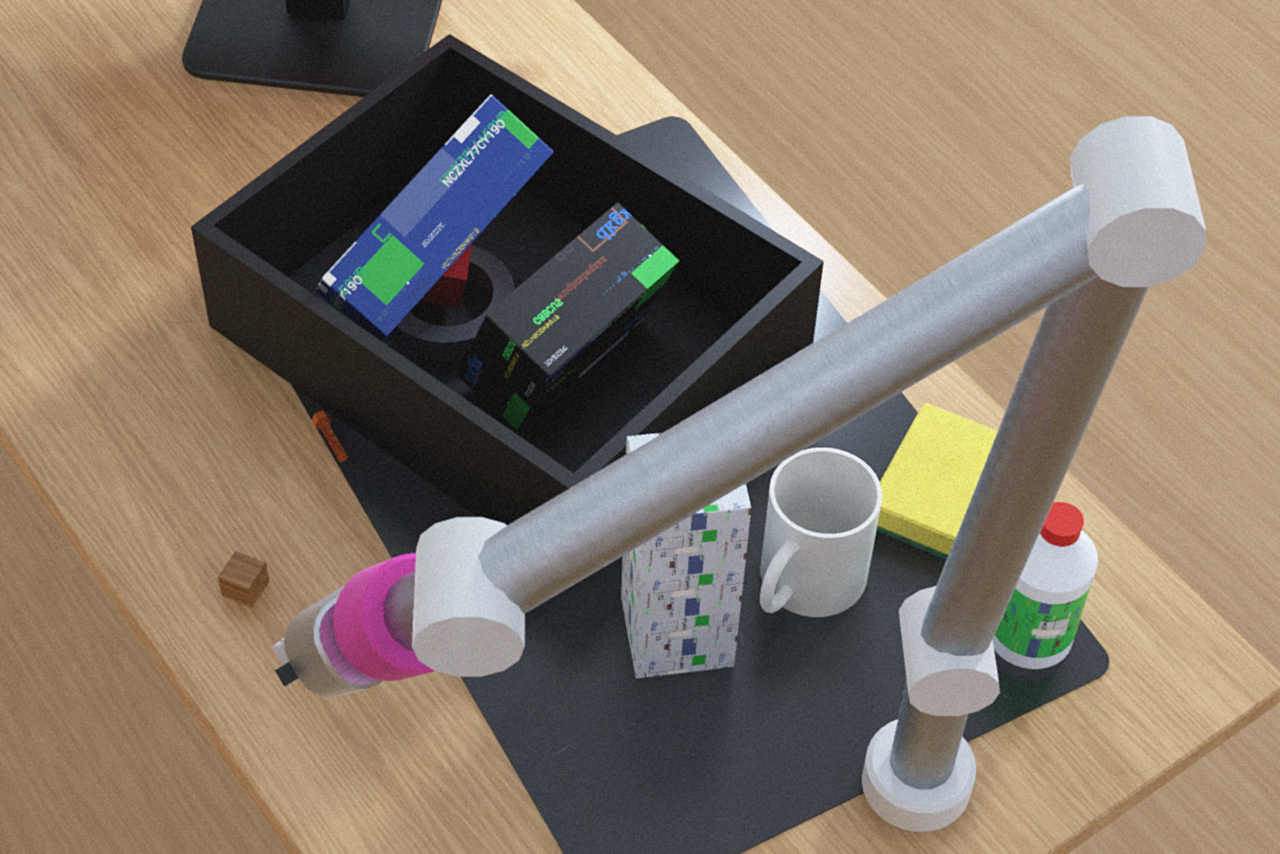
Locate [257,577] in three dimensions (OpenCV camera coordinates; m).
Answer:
(-0.287, 0.113, 1.698)

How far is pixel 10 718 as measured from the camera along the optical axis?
259.8 centimetres

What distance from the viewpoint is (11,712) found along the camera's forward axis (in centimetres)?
260.3

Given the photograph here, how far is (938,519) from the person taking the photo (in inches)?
68.41

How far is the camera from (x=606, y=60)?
6.873ft

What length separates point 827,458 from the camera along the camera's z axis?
1.691 meters

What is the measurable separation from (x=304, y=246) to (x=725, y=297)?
0.357 metres

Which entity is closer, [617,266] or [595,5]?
[617,266]

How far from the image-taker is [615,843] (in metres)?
1.593

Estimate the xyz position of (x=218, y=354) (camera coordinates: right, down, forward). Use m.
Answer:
(-0.347, -0.060, 1.863)

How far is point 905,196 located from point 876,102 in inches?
7.46

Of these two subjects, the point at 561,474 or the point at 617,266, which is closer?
the point at 561,474

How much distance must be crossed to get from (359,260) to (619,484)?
0.616 metres

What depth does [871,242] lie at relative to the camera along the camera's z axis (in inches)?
121.93

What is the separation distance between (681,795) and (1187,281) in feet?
5.509

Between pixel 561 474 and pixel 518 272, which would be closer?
pixel 561 474

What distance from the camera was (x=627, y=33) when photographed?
3347 mm
